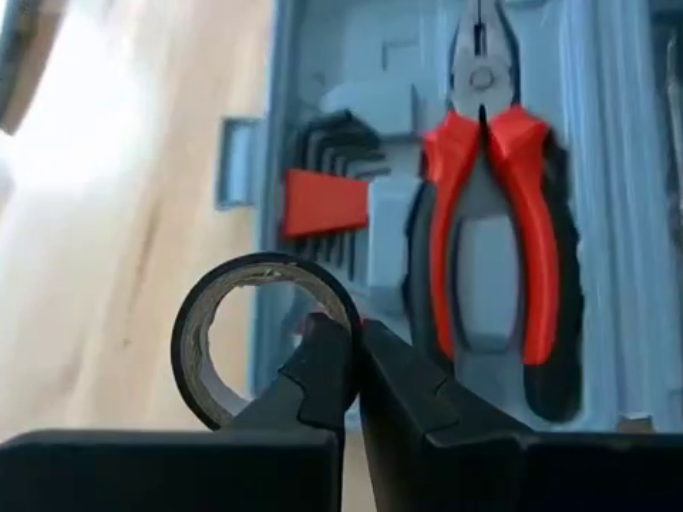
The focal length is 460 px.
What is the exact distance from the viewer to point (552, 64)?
0.176m

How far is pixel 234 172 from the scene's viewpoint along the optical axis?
0.662ft

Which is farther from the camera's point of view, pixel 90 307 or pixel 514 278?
pixel 90 307

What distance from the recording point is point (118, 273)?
0.740 feet

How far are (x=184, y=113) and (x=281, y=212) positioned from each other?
0.297ft

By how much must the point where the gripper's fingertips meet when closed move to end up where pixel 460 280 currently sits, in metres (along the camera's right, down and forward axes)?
(0.042, -0.011, 0.063)

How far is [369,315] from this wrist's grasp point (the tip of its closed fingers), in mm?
74

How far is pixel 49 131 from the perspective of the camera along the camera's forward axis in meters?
0.255

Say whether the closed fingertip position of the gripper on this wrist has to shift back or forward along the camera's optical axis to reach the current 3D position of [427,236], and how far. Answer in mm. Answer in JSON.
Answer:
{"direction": "forward", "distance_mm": 64}

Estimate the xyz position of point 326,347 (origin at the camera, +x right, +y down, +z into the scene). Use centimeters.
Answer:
(-0.3, 1.7, 8.8)

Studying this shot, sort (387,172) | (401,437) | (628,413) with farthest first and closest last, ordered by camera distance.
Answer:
(387,172)
(628,413)
(401,437)

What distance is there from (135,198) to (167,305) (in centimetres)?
6.1

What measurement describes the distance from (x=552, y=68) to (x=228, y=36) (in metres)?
0.159

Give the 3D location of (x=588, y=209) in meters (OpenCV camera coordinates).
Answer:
(0.084, -0.016, 0.164)

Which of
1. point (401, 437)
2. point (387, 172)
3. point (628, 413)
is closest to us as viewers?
point (401, 437)

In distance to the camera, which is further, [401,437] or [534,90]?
[534,90]

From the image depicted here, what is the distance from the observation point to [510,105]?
177 millimetres

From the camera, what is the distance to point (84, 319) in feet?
0.737

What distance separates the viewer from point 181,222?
223 mm

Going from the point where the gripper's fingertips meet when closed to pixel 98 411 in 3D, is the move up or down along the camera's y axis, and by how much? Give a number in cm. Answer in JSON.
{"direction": "down", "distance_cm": 5.6}

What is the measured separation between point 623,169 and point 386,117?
0.287ft

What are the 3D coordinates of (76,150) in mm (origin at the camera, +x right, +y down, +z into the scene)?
(-150, -60, 248)

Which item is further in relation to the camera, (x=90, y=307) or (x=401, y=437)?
(x=90, y=307)

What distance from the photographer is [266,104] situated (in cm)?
20.4

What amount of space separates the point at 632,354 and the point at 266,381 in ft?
0.414

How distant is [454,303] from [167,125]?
17.2 centimetres

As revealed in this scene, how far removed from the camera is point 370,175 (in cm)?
19.4
